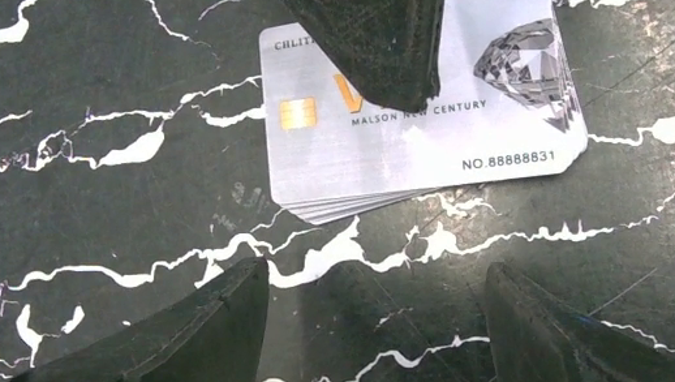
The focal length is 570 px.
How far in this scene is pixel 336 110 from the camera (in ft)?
0.552

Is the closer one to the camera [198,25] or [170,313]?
[170,313]

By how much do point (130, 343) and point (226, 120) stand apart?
0.109 m

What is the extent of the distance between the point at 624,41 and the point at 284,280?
122 millimetres

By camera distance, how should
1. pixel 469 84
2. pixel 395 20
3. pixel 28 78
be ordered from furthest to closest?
pixel 28 78 > pixel 469 84 > pixel 395 20

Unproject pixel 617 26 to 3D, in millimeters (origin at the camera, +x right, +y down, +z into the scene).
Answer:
(78, -46, 152)

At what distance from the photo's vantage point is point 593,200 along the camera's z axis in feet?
0.495

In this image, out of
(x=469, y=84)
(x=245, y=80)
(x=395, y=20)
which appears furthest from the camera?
(x=245, y=80)

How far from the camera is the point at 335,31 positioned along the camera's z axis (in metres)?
0.107

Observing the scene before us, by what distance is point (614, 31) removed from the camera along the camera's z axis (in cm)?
15.2

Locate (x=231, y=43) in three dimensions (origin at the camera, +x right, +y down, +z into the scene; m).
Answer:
(-0.035, -0.048, 0.190)

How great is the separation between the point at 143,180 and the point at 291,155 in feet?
0.192

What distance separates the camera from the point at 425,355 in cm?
16.3

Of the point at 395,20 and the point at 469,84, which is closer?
the point at 395,20

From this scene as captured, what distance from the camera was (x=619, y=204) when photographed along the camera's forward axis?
0.149 m

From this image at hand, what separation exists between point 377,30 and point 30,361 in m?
0.182

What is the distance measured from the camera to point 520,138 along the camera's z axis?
0.152 metres

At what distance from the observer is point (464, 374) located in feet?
0.523

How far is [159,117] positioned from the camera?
19.7 centimetres

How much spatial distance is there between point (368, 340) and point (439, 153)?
0.198 feet

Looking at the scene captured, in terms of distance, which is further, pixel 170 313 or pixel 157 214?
pixel 157 214

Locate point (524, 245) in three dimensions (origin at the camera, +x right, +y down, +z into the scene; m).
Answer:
(0.053, 0.016, 0.156)

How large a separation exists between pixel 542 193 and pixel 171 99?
0.410ft
